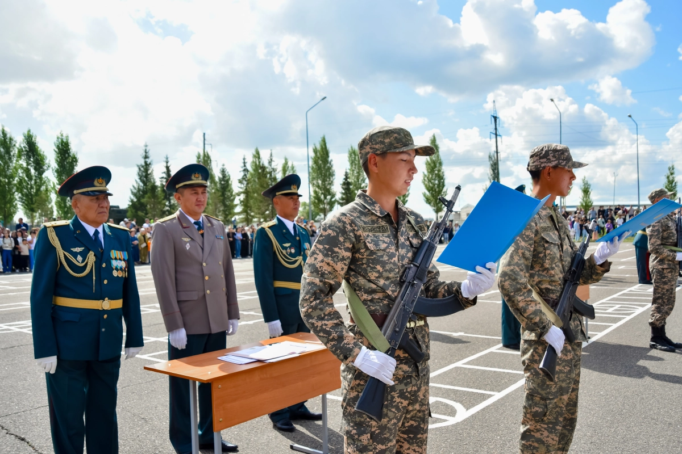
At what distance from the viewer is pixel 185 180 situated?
4742 mm

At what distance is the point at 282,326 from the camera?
5422 mm

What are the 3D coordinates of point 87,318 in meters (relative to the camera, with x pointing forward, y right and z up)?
(3.81, -1.80, -0.65)

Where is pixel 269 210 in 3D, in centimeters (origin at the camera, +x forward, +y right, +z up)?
(5994, -797, 181)

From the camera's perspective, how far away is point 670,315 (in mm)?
10109

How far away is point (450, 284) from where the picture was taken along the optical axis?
2.90 metres

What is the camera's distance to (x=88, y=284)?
3863 mm

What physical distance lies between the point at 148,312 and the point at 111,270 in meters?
7.99

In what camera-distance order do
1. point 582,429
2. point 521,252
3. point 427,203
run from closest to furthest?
point 521,252, point 582,429, point 427,203

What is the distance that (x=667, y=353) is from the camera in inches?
290

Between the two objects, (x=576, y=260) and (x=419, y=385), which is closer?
(x=419, y=385)

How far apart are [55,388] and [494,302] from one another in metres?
10.7

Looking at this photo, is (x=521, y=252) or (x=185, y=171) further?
(x=185, y=171)

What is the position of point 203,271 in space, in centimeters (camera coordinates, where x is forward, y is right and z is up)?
(469, -120, -39)

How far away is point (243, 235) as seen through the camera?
3097cm

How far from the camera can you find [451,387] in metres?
6.04

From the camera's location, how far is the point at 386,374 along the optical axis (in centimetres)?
243

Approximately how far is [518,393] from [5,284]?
54.1ft

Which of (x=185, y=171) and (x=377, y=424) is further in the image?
(x=185, y=171)

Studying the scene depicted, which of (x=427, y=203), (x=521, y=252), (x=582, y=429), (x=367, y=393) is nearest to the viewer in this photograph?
(x=367, y=393)

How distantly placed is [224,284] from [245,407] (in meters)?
1.43

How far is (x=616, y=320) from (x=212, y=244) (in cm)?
824

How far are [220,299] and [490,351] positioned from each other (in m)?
4.55
